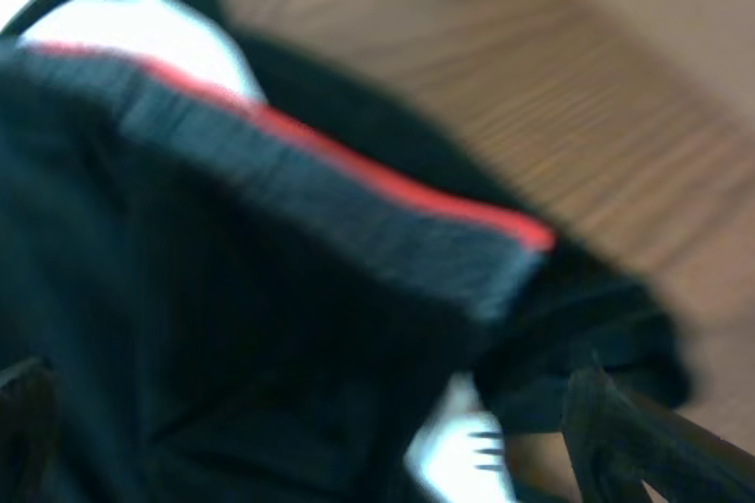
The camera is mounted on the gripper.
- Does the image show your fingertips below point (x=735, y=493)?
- no
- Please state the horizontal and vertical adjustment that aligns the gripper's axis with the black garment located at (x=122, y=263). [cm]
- left by 7.9 cm, then down by 3.6 cm
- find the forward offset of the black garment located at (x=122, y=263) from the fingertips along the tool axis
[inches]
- 4.5 in
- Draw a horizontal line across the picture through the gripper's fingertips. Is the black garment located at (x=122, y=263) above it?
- yes
